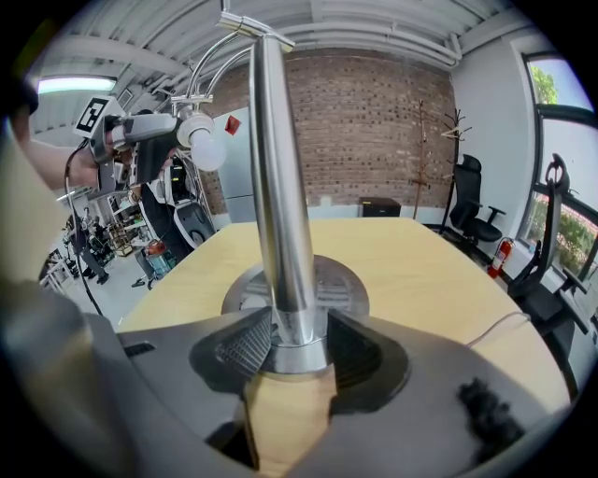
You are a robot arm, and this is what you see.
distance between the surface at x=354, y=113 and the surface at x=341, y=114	0.16 metres
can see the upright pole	Y
